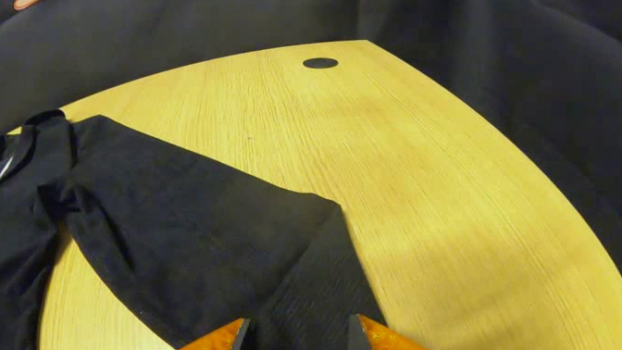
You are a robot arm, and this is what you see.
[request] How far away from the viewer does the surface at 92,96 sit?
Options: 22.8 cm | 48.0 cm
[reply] 48.0 cm
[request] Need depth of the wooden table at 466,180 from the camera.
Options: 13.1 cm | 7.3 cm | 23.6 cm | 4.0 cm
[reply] 23.6 cm
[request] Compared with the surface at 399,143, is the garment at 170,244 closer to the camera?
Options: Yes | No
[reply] Yes
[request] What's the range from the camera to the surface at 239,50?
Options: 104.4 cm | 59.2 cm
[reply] 59.2 cm
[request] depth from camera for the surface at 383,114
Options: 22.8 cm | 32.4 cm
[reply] 32.4 cm
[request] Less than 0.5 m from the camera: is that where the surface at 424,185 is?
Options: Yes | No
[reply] Yes
